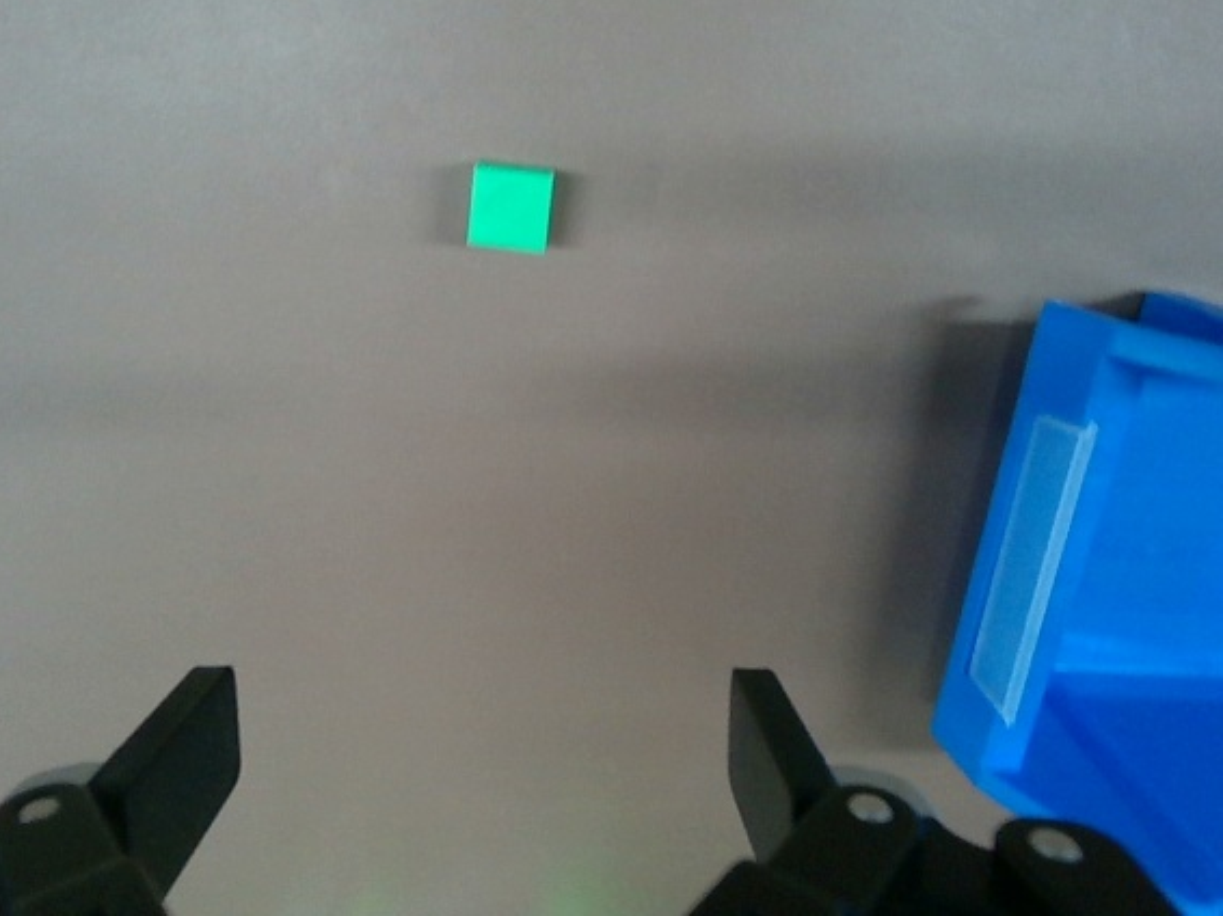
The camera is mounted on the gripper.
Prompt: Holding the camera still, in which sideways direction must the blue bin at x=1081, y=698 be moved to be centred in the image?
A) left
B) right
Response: A

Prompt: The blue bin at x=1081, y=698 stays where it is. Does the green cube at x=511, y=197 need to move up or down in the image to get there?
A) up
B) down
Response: B

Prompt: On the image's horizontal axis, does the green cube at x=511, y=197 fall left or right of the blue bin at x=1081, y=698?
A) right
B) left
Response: B

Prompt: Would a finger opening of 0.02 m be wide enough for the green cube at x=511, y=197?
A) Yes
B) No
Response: B

